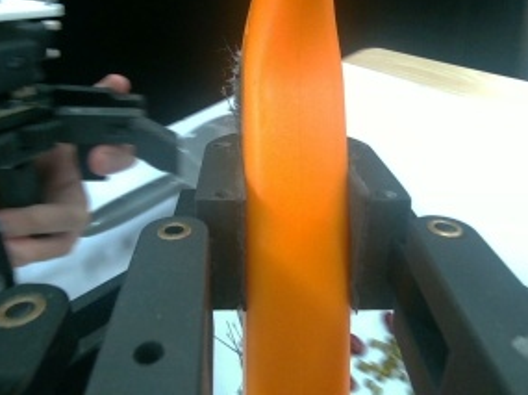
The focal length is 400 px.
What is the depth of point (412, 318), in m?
0.075
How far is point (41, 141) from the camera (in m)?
0.217
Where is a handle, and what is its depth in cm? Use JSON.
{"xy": [293, 180], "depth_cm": 8.2}
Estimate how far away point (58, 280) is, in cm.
36.3
